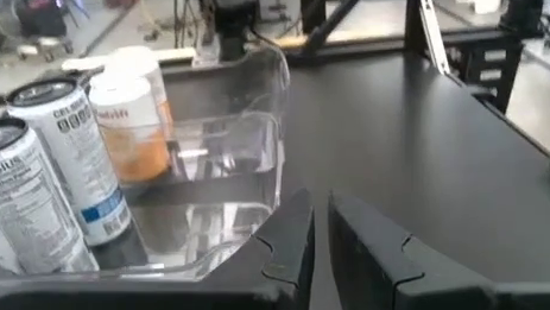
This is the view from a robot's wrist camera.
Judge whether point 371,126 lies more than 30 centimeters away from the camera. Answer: Yes.
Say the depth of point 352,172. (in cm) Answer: Estimated at 45.6 centimeters.
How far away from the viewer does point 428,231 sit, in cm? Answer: Roughly 36.9 centimeters from the viewpoint.
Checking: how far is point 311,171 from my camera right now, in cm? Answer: It's about 46.4 centimeters away.
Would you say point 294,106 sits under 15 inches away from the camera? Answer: No.
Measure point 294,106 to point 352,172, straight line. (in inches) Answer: About 7.6 inches, straight-line.
